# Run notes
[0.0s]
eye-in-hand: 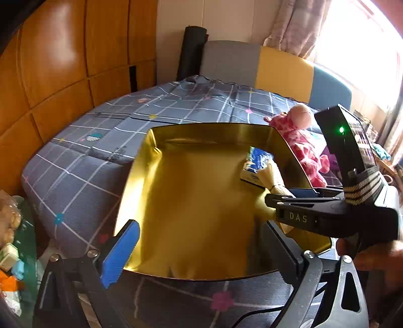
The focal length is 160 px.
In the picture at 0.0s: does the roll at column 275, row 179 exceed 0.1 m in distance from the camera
Yes.

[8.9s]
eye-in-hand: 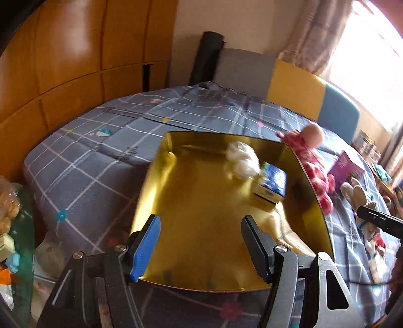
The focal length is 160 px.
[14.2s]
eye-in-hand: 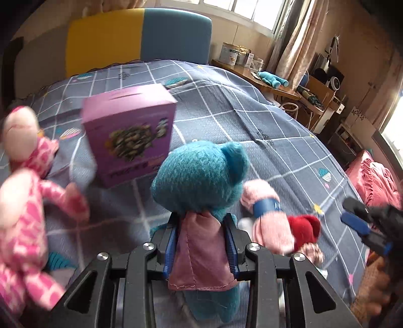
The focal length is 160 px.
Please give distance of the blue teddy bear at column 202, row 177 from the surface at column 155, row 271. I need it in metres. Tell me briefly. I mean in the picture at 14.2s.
Just about 0.062 m.

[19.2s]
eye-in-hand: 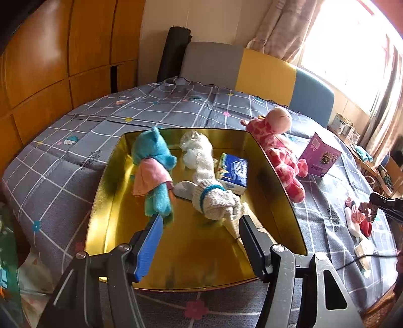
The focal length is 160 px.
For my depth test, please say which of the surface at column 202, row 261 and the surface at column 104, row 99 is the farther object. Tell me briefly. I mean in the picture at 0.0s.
I'd go with the surface at column 104, row 99.

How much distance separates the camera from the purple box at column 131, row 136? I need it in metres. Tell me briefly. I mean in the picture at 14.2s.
Estimated at 0.150 m.

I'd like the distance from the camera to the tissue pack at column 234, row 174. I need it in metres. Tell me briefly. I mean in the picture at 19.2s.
It's about 0.255 m away.

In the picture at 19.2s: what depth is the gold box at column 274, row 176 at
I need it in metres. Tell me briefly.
Roughly 0.238 m.

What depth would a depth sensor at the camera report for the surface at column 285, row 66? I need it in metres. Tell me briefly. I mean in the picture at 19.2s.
It's about 0.701 m away.

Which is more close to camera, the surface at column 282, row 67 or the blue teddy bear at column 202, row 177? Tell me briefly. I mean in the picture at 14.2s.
That would be the blue teddy bear at column 202, row 177.

